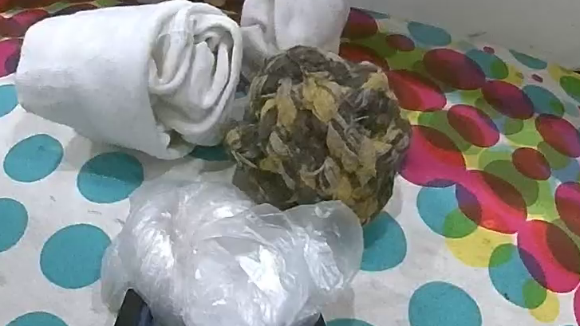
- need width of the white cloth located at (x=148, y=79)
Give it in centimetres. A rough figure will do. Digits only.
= 4
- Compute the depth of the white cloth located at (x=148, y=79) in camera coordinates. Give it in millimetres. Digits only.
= 136
